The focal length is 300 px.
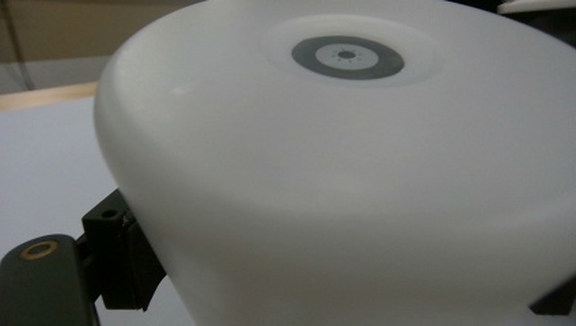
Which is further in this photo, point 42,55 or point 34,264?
point 42,55

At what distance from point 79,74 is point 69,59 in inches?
3.04

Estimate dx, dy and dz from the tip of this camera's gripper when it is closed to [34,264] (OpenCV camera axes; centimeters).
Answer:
(-6.7, 2.1, -4.6)

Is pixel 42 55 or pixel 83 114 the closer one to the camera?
pixel 83 114

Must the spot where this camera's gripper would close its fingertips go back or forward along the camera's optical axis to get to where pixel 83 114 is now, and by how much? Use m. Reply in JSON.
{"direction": "forward", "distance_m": 0.209}

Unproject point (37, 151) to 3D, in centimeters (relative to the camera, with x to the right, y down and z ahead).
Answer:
(-22.3, -1.0, 26.0)

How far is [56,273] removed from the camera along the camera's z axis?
0.063 meters

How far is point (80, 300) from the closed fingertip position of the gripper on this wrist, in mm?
78

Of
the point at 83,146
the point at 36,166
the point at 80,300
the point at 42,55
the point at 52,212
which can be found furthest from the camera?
the point at 42,55

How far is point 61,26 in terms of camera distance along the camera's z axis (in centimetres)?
125.5

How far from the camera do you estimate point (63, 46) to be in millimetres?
1292

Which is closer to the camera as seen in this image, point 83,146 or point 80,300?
point 80,300

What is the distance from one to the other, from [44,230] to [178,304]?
11.1 centimetres

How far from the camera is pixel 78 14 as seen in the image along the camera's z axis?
127.6 cm

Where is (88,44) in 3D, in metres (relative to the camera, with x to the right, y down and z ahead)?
(-0.925, -0.554, 1.359)

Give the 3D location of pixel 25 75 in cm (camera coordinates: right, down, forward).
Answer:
(-111.9, -37.4, 124.5)

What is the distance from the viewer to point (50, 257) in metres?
0.066

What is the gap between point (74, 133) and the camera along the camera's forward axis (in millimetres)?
289

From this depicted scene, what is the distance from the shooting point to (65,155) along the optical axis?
0.857ft

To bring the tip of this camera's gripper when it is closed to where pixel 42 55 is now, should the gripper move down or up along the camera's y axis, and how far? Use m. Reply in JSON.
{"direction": "up", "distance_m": 0.465}

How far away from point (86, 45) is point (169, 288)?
1586 mm

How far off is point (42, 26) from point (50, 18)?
47mm

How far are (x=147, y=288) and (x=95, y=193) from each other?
0.601 feet

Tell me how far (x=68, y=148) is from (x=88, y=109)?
81mm

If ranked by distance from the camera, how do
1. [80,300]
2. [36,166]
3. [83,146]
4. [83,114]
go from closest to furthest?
1. [80,300]
2. [36,166]
3. [83,146]
4. [83,114]

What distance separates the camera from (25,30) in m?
1.176

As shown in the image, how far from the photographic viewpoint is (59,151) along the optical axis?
0.867 ft
